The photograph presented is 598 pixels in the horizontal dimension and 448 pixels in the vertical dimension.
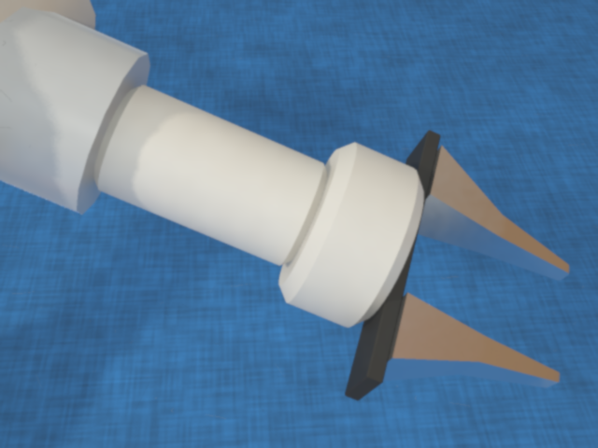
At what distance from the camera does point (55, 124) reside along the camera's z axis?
0.782 feet

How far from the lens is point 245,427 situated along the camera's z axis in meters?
0.59

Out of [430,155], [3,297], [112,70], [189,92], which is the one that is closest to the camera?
[112,70]

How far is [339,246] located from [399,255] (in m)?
0.02

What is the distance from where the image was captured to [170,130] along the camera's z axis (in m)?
0.25

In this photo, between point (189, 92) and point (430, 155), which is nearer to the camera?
point (430, 155)

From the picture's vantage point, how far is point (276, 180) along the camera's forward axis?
257 mm

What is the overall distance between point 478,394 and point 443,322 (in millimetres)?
390

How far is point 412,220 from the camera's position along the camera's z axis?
252mm

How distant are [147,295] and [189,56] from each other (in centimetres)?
42.4

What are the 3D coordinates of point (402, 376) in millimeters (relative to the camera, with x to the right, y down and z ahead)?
(38, 56, 267)

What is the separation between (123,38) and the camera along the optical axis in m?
1.02

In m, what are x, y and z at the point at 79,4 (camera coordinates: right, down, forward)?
(-0.084, -0.084, 0.279)

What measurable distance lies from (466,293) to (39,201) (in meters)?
0.45

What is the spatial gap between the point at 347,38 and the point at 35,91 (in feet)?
2.78

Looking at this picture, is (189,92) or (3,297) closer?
(3,297)

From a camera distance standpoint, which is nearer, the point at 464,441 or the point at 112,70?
the point at 112,70

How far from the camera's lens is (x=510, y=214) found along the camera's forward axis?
78.5 centimetres

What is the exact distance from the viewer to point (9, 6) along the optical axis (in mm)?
246

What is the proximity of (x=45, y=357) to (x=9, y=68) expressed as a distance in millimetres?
448

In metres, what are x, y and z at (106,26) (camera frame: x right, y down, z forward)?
(-0.274, -0.282, 1.042)

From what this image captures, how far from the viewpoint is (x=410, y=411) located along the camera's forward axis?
607 mm

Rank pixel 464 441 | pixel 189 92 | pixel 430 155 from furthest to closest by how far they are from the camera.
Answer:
1. pixel 189 92
2. pixel 464 441
3. pixel 430 155
